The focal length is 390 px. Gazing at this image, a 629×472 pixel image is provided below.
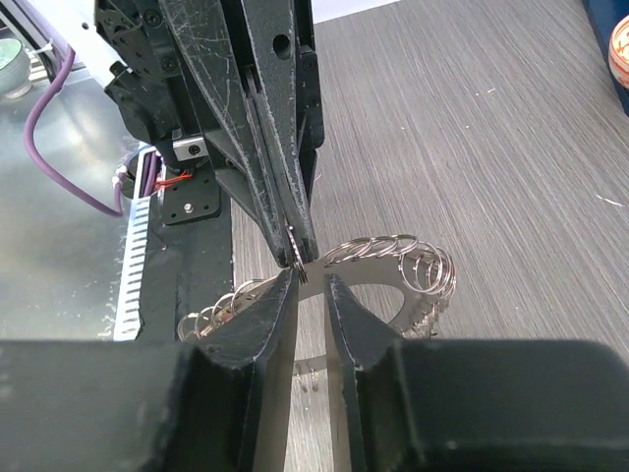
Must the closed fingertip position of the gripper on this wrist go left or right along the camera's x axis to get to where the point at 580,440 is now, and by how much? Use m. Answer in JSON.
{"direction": "right", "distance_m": 0.023}

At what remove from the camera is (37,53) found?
1.901ft

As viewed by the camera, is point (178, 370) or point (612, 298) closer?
point (178, 370)

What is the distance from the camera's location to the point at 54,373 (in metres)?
0.033

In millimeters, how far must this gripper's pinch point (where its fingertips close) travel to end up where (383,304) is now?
214

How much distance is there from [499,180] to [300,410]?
0.969 feet

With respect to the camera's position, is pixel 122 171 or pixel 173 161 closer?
pixel 173 161

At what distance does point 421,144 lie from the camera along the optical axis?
0.438 meters

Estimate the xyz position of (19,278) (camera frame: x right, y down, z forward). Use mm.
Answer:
(-344, 50, 441)

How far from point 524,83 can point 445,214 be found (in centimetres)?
21.4

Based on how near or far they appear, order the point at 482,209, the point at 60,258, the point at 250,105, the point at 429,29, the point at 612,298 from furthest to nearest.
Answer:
the point at 429,29
the point at 60,258
the point at 482,209
the point at 612,298
the point at 250,105

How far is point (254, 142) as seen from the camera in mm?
145

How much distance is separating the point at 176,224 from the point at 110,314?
116 millimetres

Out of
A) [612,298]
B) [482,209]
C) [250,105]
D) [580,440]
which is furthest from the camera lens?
[482,209]

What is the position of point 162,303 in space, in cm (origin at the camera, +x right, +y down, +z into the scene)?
(-15.6, 6.9, 39.0)

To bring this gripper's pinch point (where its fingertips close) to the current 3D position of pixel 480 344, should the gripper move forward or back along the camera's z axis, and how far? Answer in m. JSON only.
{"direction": "back", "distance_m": 0.115}

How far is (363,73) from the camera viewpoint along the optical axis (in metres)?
0.519

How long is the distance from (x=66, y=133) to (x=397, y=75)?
0.492m

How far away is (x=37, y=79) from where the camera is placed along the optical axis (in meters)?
0.636

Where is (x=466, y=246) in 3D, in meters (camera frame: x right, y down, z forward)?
(0.142, 0.010, 0.363)

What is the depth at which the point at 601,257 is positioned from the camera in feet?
1.097

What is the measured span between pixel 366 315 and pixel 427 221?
30.4 cm

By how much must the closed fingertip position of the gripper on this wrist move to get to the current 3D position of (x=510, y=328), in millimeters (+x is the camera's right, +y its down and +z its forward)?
(165, 60, 169)

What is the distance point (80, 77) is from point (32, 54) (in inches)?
2.68

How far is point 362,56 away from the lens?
538 millimetres

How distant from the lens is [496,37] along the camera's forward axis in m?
0.507

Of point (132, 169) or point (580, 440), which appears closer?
point (580, 440)
